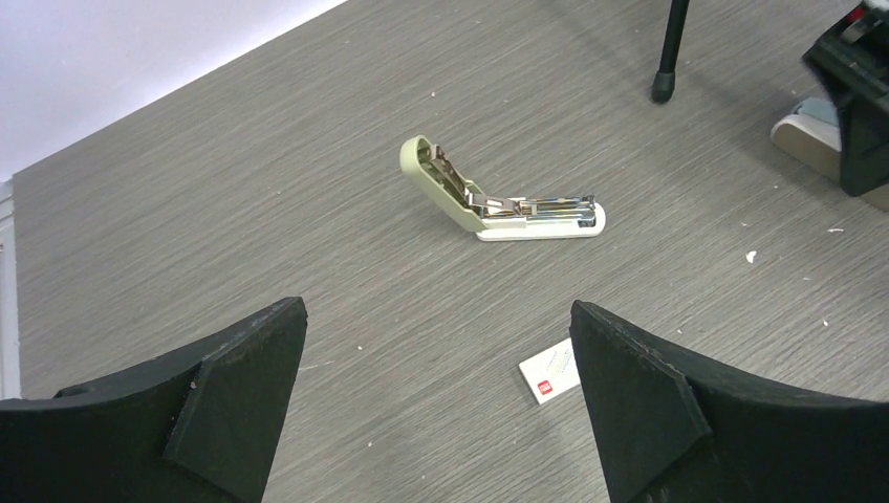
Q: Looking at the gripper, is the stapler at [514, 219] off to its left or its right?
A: right
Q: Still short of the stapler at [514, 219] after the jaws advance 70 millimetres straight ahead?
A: yep
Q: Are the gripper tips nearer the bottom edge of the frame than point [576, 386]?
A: nope
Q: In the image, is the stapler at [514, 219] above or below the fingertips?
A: above
